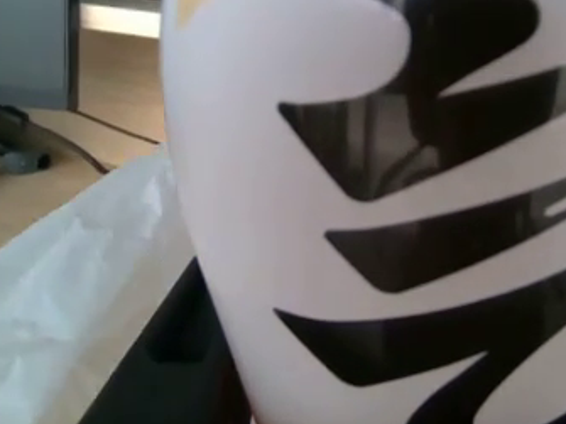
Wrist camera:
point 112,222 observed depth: 14.7 centimetres
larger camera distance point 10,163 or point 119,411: point 10,163
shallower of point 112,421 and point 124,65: point 112,421
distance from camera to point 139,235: 15.3 centimetres
